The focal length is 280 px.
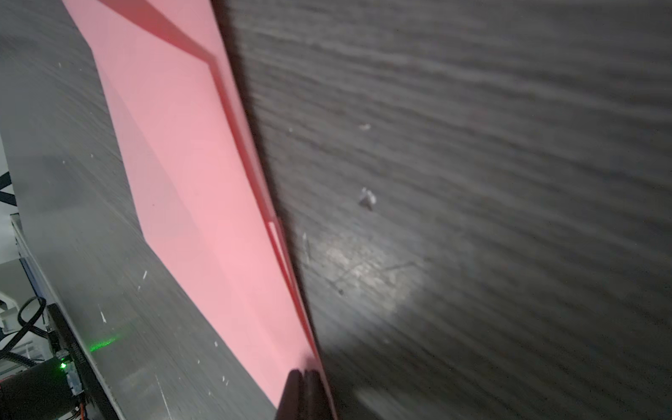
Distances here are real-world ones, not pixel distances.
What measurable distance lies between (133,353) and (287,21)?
23.9 centimetres

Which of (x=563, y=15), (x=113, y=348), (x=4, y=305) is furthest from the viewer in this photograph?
(x=4, y=305)

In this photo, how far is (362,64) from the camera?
64mm

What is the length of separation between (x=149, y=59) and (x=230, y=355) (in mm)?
114

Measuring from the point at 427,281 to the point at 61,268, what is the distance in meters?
0.39

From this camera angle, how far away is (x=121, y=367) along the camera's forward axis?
0.23 metres

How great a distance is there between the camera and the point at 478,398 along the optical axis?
64mm

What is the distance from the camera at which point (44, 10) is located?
0.15 meters

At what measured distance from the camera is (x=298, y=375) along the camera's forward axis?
0.09 meters

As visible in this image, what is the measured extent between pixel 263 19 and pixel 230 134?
0.100ft

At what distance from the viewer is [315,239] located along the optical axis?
8.1cm

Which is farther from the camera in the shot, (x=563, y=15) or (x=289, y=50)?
(x=289, y=50)

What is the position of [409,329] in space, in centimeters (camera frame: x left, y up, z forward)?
(-1.8, -2.8, 7.0)

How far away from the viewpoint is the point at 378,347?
76 mm

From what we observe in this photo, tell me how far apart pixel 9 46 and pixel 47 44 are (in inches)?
4.55

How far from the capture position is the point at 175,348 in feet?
0.49

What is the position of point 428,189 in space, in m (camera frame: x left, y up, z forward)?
(-0.019, 0.004, 0.062)

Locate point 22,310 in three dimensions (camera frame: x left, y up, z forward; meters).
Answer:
(0.470, -0.141, 0.373)

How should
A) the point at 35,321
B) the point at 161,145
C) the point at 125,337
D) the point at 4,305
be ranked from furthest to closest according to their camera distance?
the point at 4,305
the point at 35,321
the point at 125,337
the point at 161,145

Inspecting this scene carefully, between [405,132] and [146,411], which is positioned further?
[146,411]

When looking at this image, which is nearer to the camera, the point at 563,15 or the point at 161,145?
the point at 563,15

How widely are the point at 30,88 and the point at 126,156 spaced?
0.17 m

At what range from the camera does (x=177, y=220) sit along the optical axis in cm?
11.6
